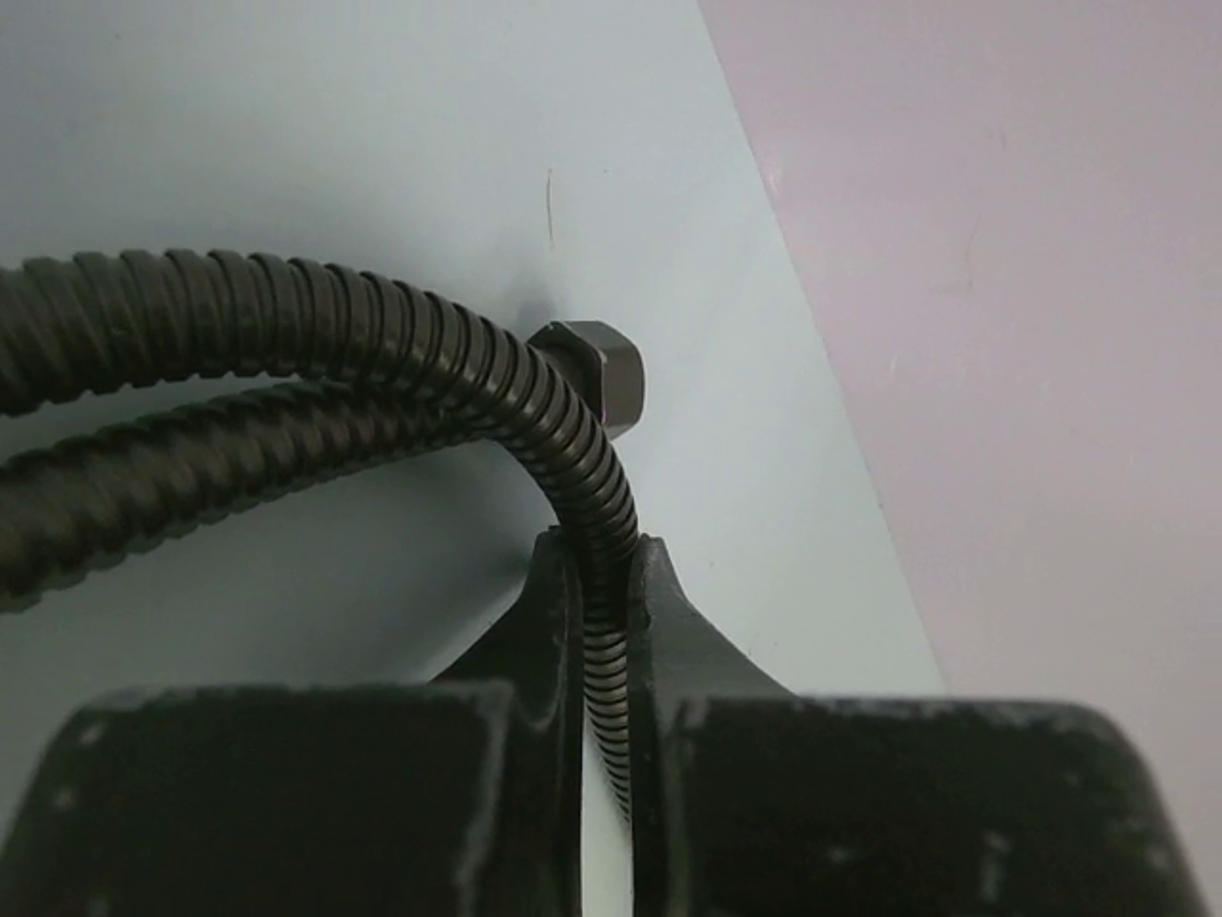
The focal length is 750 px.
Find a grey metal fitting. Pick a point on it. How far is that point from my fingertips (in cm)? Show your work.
Where the fingertips would meet: at (608, 553), depth ≈ 14.9 cm
Grey metal fitting: at (592, 354), depth ≈ 13.4 cm
Ahead = object depth - fingertip depth = 13.4 - 14.9 = -1.5 cm
Right of the fingertips ≈ -0.3 cm
Down from the fingertips ≈ -3.7 cm
Distance = sqrt(ahead^2 + right^2 + down^2) = sqrt((-1.5)^2 + (-0.3)^2 + (-3.7)^2) = 4.0 cm
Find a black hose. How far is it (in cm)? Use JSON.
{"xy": [90, 323], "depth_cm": 7.1}
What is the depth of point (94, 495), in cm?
7.4
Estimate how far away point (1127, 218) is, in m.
0.175
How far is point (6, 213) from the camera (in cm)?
7.9
